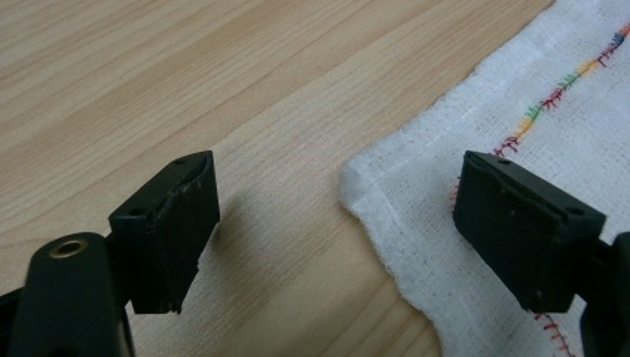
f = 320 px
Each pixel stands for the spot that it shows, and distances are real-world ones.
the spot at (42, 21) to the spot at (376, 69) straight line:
144 mm
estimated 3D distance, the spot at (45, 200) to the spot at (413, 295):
122 mm
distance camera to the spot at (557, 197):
69 mm
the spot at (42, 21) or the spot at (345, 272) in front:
the spot at (345, 272)
